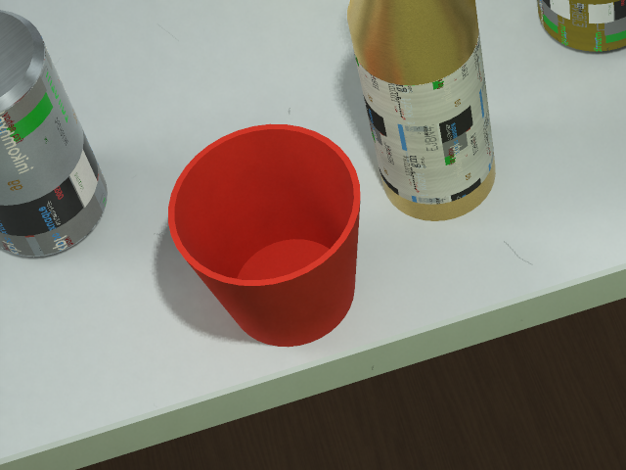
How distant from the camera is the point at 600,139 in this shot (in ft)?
2.844

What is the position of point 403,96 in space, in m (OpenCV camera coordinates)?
(0.040, -0.062, 0.774)

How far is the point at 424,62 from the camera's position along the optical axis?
0.753 meters

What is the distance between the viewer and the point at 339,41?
929 mm

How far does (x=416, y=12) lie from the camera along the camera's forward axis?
0.739m

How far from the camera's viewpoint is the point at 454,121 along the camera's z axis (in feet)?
2.604

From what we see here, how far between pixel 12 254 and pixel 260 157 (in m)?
0.153

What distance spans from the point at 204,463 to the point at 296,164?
0.769 metres

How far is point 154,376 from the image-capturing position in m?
0.832

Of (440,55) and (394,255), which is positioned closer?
(440,55)

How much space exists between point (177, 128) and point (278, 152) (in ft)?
0.374

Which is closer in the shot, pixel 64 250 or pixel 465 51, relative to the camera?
pixel 465 51

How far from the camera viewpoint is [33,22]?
97.2cm

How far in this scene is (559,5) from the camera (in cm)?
87.2

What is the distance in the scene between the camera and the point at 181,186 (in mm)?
796

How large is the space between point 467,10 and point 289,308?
15.6 cm

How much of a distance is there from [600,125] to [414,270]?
12.3 cm

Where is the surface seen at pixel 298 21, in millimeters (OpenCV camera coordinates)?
(-8, -116, 941)

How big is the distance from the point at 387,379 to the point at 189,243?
2.583 feet

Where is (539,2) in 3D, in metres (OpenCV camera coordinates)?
(0.117, -0.120, 0.894)

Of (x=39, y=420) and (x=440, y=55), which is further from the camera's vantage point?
(x=39, y=420)
